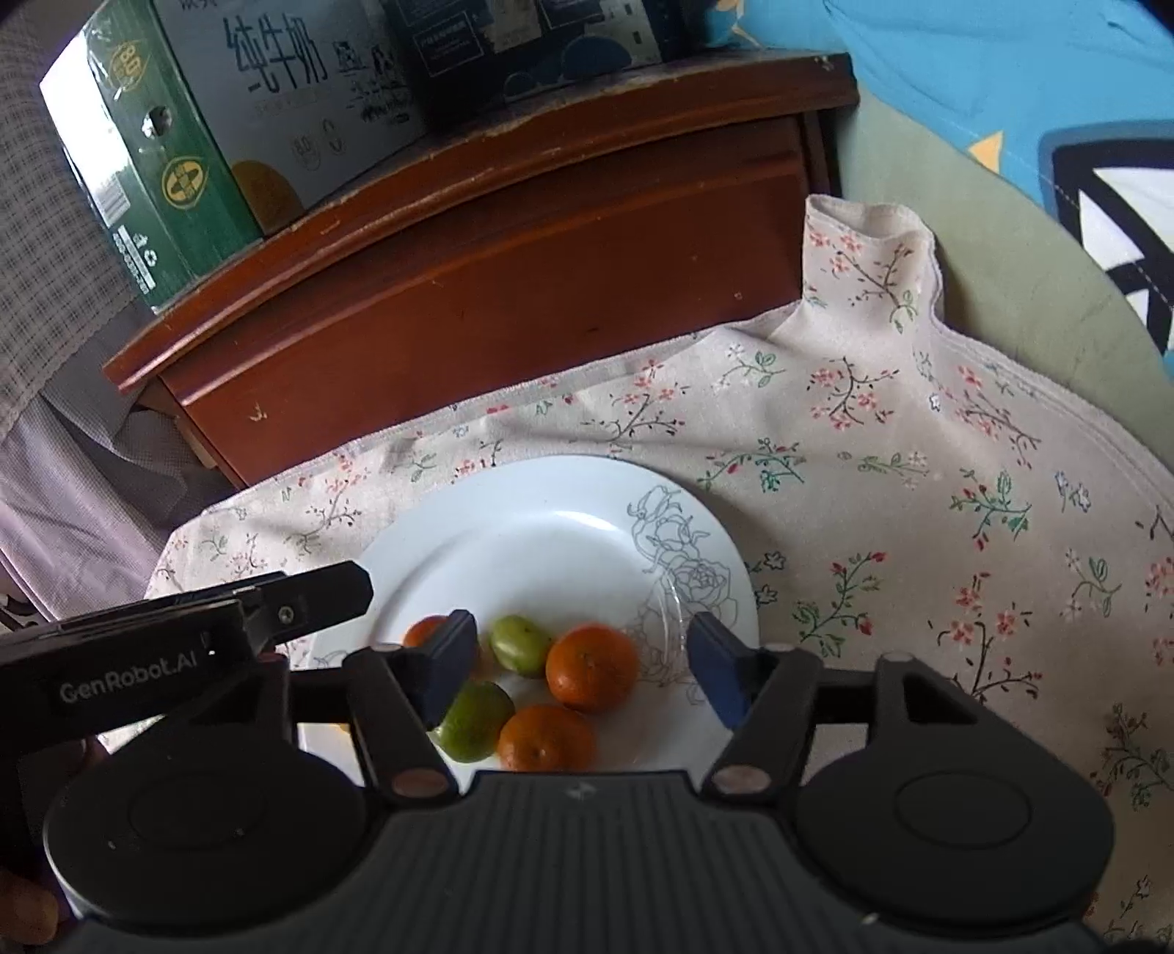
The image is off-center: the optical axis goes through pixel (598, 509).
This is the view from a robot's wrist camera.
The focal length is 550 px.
in camera coordinates (x right, y down, z forward), what is the position of the tangerine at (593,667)? use cm. -> 0.4, 5.8, 17.7
